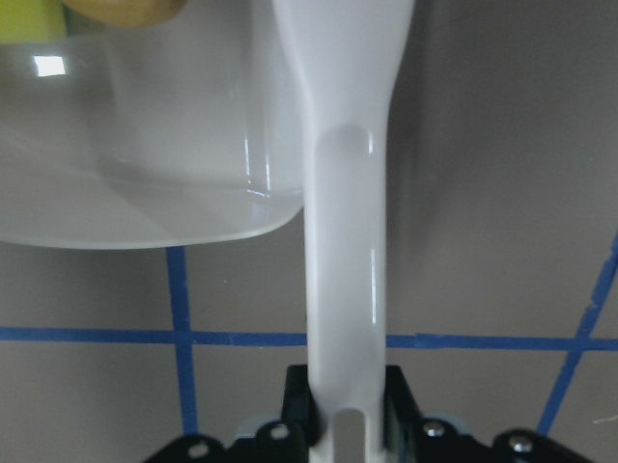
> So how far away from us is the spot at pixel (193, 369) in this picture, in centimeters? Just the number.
27.5
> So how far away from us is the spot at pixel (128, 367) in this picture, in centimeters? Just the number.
27.2
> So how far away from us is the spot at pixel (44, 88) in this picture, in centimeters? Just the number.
19.8
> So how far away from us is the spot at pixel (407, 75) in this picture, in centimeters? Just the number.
20.0
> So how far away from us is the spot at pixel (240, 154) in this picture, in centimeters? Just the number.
21.4
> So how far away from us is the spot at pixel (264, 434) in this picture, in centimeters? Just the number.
11.2
